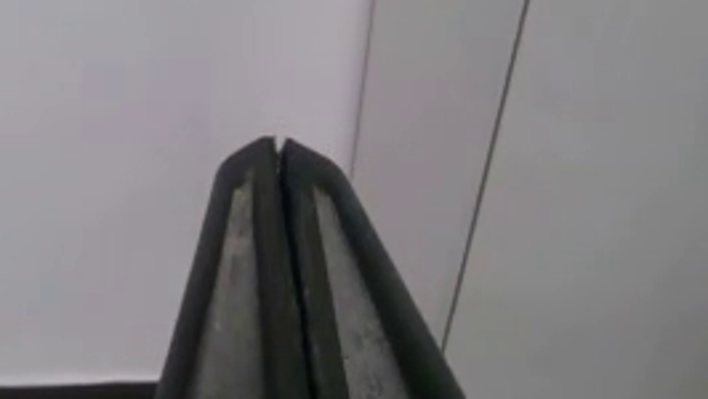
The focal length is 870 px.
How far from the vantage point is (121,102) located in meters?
0.837

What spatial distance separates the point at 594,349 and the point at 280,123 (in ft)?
1.202

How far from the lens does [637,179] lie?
2.096ft

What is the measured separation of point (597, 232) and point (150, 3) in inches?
17.22

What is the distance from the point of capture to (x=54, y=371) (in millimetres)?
1013

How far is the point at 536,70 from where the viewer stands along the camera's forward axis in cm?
56.4

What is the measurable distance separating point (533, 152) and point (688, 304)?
22.8cm

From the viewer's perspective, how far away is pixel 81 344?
0.998 meters

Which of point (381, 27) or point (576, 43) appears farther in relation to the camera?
point (381, 27)

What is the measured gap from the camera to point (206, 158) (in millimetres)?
889

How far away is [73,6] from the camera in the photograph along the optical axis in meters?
0.774

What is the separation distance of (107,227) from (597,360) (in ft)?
1.650

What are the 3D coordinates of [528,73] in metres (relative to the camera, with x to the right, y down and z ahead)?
(0.104, -0.078, 0.563)

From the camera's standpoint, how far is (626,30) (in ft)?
1.848

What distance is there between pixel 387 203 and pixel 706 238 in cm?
25.8

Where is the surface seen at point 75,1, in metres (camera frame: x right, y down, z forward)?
(-0.259, -0.184, 0.772)

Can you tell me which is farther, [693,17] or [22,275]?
[22,275]

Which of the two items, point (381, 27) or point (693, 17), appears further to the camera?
point (381, 27)

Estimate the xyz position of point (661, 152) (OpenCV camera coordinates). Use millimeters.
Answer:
(204, -31, 631)

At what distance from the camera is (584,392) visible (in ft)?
2.550

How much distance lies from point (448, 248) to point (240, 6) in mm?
318
